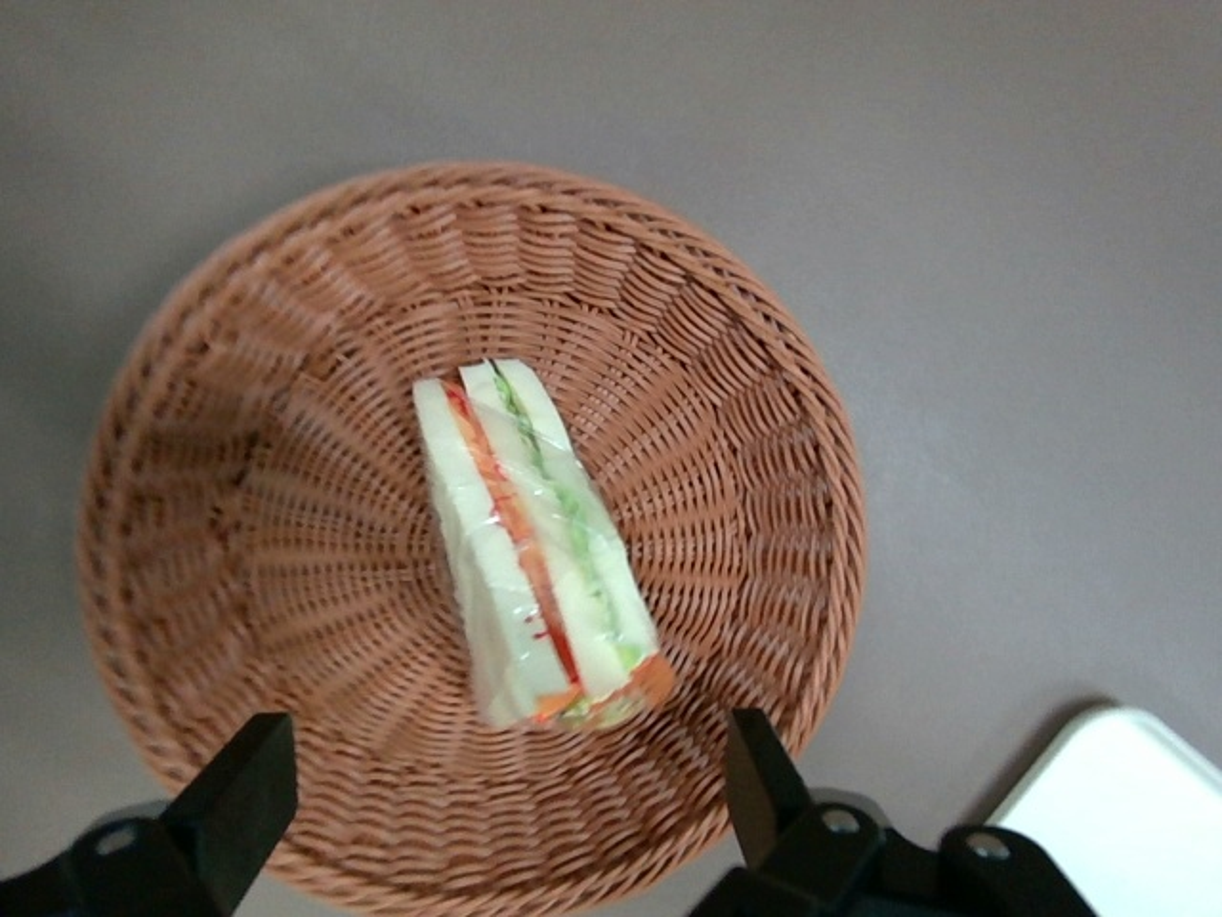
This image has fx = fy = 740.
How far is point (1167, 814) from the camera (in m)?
0.39
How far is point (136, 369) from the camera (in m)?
0.25
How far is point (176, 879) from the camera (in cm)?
8.7
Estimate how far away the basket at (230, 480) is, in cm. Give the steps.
Actual size ≈ 29.1 cm
Edges: (79, 540), (865, 540)
Size in the image = 865 - 79 = 786 px
Distance from the camera = focal length * actual size / size in the image = 740 * 29.1 / 786 = 27.4 cm
